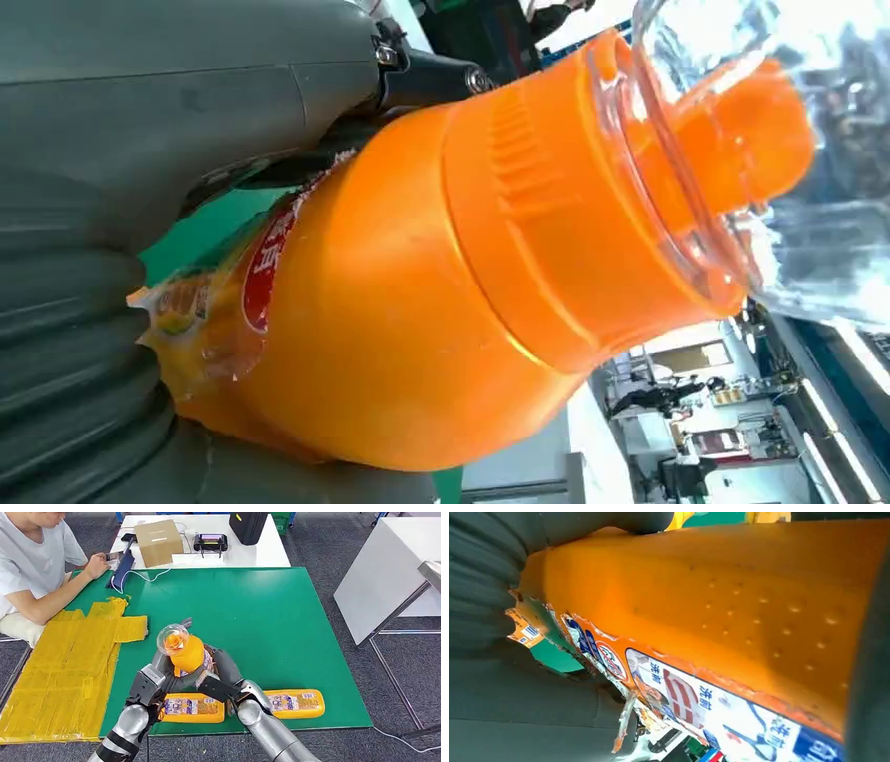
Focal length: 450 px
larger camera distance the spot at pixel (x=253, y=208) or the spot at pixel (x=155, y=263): spot at pixel (x=253, y=208)
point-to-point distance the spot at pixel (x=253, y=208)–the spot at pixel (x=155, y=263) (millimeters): 132
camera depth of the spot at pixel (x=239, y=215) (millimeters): 468
